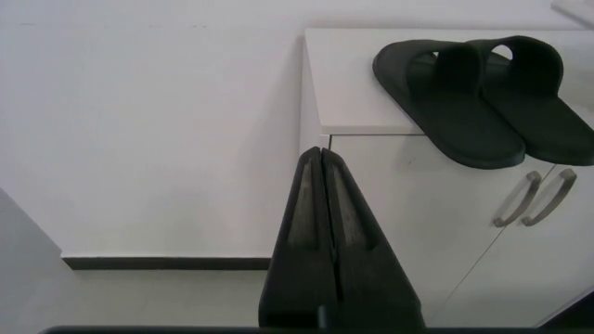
Please compare point x=350, y=77 and point x=481, y=126 and say which is nearer to the camera. Tell me briefly. Answer: Looks like point x=481, y=126.
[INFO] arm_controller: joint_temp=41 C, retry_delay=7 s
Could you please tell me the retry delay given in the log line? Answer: The retry delay is 7 s.
camera to the black slippers near x=483, y=88 distance pls
Tell me briefly. Answer: The camera is 0.183 meters from the black slippers near x=483, y=88.
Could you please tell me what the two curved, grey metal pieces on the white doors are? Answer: Cabinet door handles
How far into the scene is point x=19, y=302, counting from the camera? Tell me briefly. Answer: Point x=19, y=302 sits about 0.539 meters away.
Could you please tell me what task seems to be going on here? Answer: The gripper seems to be reaching toward a pair of dark slippers, perhaps to pick them up or move them.
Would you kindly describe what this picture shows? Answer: A dark gripper points toward a white cabinet with curved handles, with a pair of dark slippers lying on top and a plain white surface to the left.
Is the cabinet near x=408, y=186 nearer than 0.1 meters to the camera or not? Reply YES or NO. Answer: NO
